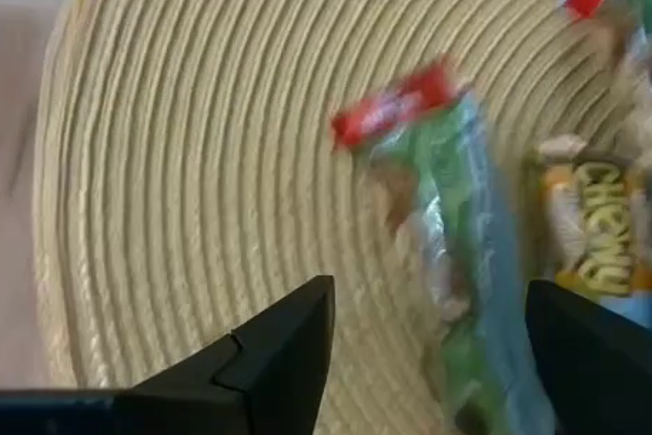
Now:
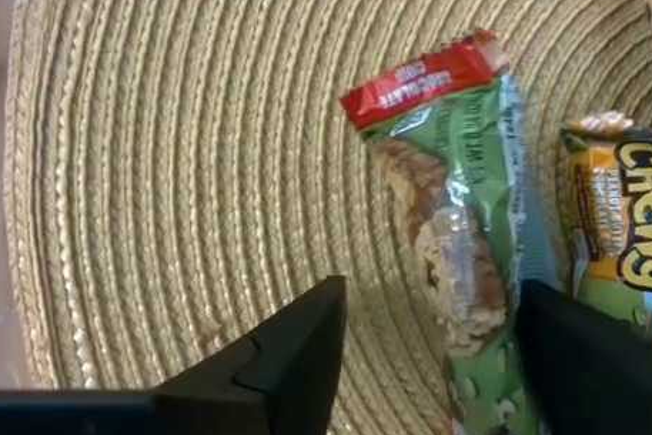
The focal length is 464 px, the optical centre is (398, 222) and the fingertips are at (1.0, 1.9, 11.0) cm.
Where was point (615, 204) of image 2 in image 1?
[574, 217]
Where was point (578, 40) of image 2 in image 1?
[542, 71]
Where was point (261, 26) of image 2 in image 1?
[258, 63]
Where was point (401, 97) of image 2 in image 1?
[381, 116]
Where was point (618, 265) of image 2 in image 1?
[578, 272]
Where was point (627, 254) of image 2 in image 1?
[585, 262]
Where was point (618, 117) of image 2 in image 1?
[575, 139]
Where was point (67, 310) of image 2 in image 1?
[86, 317]
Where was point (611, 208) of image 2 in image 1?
[570, 221]
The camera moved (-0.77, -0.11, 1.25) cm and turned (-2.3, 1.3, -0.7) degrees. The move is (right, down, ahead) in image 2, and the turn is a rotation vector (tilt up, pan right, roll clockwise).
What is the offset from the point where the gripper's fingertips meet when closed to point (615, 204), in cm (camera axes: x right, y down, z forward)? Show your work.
In image 1: (574, 217)
Lens distortion: small
With the camera's turn undone = (574, 217) rotated by (2.3, -1.3, 0.7) degrees = (562, 201)
Disparity in x = 562 - 615 = -53 px
Pixels from centre = 562 - 398 = 164 px
Depth = (focal length * move right - pixels from centre * move ahead) / disparity = (464 * (-0.77) - 164 * 1.25) / (-53) = (-357.28 - 205) / (-53) = -562.28 / (-53) = 10.6 cm
Right of the camera = (x - centre x) * depth / focal length = (615 - 398) * 10.6 / 464 = 5.0 cm
Down from the camera = (y - centre y) * depth / focal length = (204 - 222) * 10.6 / 464 = -0.4 cm
From the fingertips = (right, down, depth) - fingertips = (5.0, -0.4, 10.6) - (1.0, 1.9, 11.0) = (4.0, -2.3, -0.4) cm
Would closing now pinch that exact spot? no
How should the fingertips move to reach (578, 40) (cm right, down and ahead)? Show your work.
In image 1: (542, 71)
Lens distortion: small
With the camera's turn undone = (542, 71) rotated by (2.3, -1.3, 0.7) degrees = (534, 53)
Disparity in x = 534 - 578 = -44 px
Pixels from centre = 534 - 398 = 136 px
Depth = (focal length * move right - pixels from centre * move ahead) / disparity = (464 * (-0.77) - 136 * 1.25) / (-44) = (-357.28 - 170) / (-44) = -527.28 / (-44) = 12.0 cm
Right of the camera = (x - centre x) * depth / focal length = (578 - 398) * 12.0 / 464 = 4.7 cm
Down from the camera = (y - centre y) * depth / focal length = (40 - 222) * 12.0 / 464 = -4.7 cm
From the fingertips = (right, down, depth) - fingertips = (4.7, -4.7, 12.0) - (1.0, 1.9, 11.0) = (3.7, -6.6, 1.0) cm
Would closing now pinch that exact spot? no
